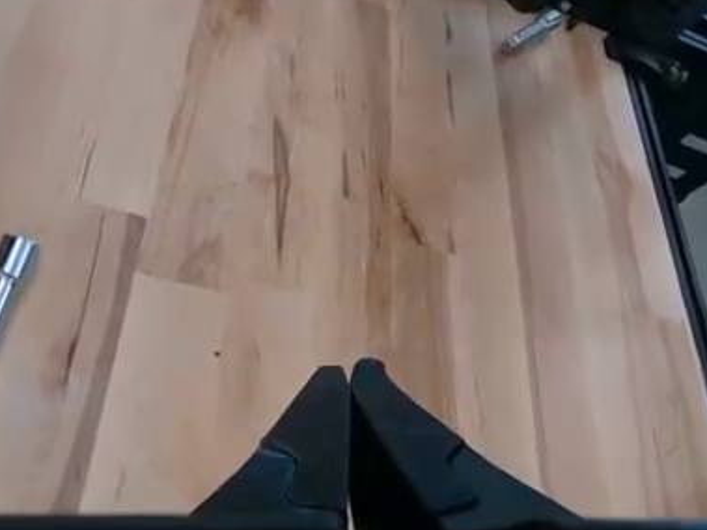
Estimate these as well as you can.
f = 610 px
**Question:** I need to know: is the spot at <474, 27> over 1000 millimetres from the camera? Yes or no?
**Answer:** No.

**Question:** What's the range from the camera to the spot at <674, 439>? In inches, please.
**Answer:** 14.6 inches.

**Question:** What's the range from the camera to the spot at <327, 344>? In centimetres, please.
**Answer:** 30.2 centimetres.

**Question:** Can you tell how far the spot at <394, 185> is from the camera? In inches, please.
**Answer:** 14.7 inches.

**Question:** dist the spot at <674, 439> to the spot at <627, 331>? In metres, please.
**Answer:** 0.069 metres.

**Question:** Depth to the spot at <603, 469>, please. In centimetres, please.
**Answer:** 33.9 centimetres.

